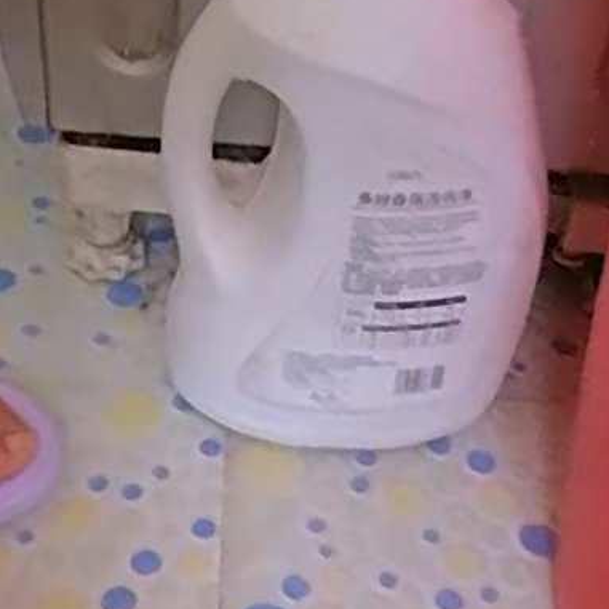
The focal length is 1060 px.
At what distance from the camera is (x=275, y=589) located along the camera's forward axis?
1.867 ft

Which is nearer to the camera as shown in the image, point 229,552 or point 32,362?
point 229,552

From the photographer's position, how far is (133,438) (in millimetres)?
633

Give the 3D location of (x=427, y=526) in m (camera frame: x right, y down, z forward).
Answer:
(0.069, 0.124, 0.608)

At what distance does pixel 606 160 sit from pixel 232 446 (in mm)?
285

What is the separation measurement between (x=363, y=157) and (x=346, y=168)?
11 mm

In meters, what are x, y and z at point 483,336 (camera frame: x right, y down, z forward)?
(0.100, 0.017, 0.595)

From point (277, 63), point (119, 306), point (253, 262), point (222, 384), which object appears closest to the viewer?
point (277, 63)

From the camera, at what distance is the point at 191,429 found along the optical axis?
646 millimetres

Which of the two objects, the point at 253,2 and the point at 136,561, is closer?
the point at 253,2

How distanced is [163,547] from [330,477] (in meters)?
0.105

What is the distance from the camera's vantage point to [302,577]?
22.70 inches

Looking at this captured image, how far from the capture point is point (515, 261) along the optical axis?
56.6 centimetres

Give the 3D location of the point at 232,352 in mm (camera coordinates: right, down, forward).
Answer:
(-41, 27, 605)

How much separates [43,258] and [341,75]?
33.2 centimetres

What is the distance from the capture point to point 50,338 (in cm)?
69.9

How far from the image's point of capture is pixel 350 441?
0.631 meters

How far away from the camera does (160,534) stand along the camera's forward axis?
1.939 feet

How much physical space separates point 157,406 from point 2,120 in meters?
0.378

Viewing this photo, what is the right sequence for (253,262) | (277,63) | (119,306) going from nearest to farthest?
1. (277,63)
2. (253,262)
3. (119,306)

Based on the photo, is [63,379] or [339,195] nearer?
[339,195]

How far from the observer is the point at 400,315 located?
1.861ft

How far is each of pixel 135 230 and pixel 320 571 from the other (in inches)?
11.13
